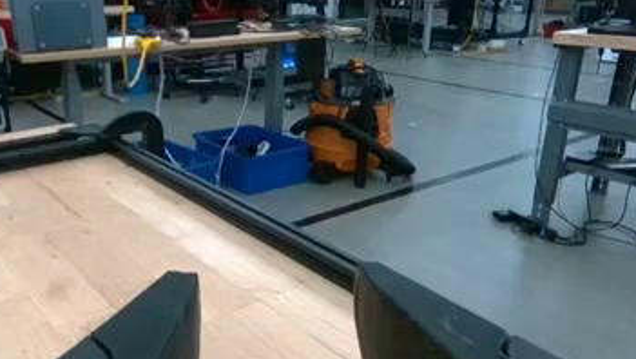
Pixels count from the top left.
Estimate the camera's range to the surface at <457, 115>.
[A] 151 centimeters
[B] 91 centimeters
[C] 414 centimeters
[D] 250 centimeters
[C] 414 centimeters
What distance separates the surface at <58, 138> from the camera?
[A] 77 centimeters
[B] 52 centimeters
[A] 77 centimeters
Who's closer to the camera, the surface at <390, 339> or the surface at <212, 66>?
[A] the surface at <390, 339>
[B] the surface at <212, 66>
[A] the surface at <390, 339>
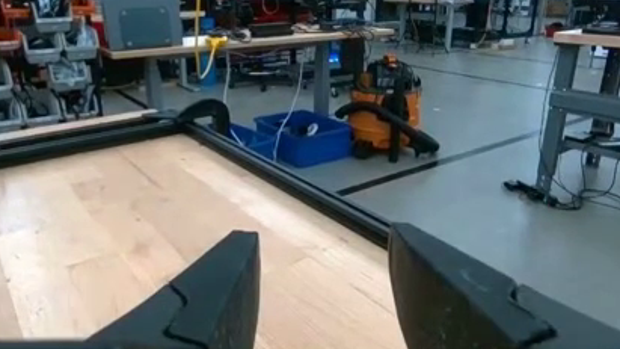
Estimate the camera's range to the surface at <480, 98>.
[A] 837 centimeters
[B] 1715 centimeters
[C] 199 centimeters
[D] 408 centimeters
[D] 408 centimeters
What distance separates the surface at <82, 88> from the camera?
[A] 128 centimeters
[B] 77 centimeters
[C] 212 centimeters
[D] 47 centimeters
[C] 212 centimeters
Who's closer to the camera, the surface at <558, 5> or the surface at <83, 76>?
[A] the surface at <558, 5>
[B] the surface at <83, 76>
[B] the surface at <83, 76>
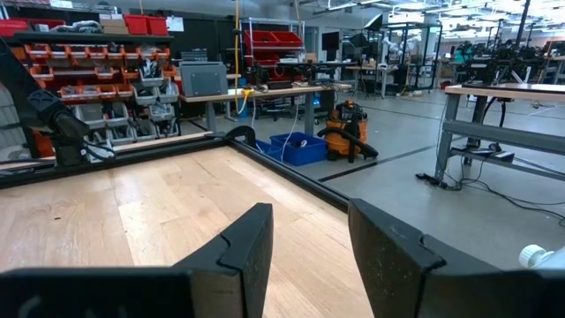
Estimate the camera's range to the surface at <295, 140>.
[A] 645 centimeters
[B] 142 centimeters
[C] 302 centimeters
[C] 302 centimeters
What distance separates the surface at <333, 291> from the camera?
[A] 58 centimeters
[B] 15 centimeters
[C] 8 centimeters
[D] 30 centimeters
[D] 30 centimeters
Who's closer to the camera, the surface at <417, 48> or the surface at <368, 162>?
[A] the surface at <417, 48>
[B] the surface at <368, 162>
[B] the surface at <368, 162>
